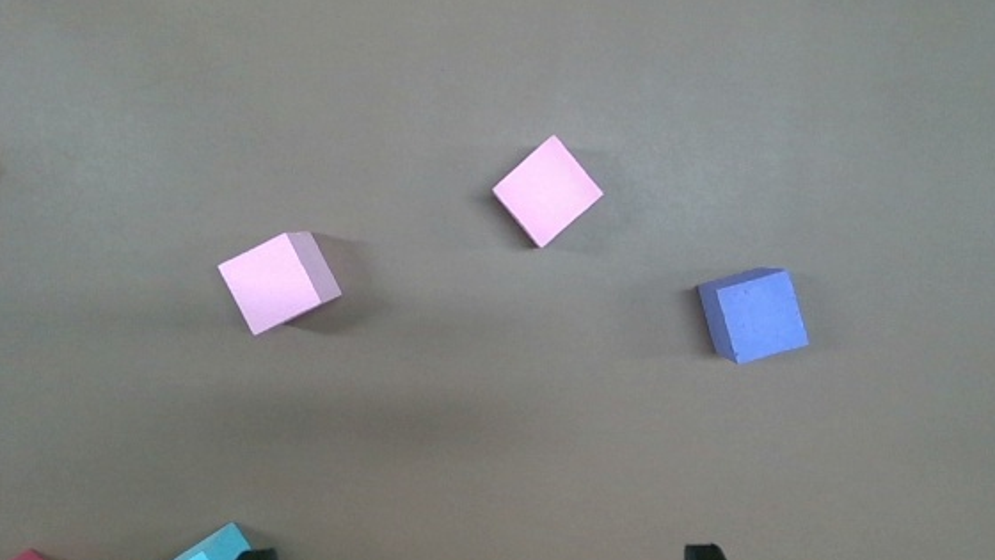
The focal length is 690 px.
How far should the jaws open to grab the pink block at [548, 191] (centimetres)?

Approximately 6.1 cm.

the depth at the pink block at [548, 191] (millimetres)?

Approximately 517 mm.

